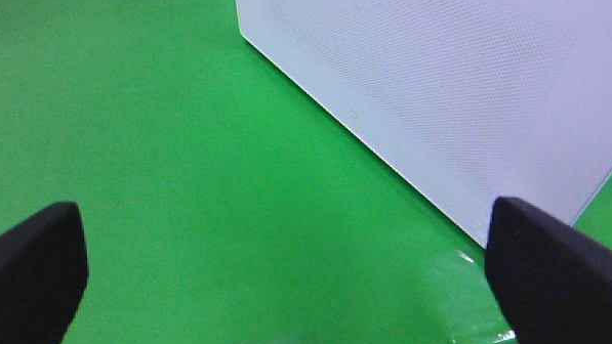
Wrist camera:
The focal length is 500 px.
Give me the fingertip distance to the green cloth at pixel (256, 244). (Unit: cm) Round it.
The gap is 28 cm.
